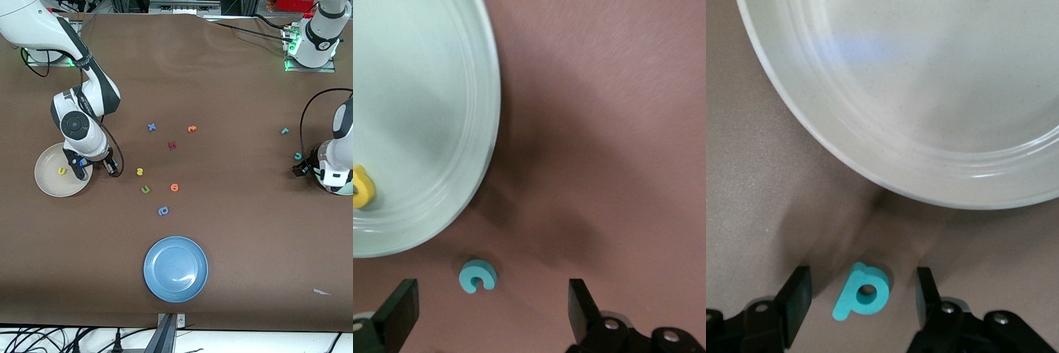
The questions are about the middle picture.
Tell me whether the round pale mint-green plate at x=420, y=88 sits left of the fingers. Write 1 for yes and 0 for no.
1
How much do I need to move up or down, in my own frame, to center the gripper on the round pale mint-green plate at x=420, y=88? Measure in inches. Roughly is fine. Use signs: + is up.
4
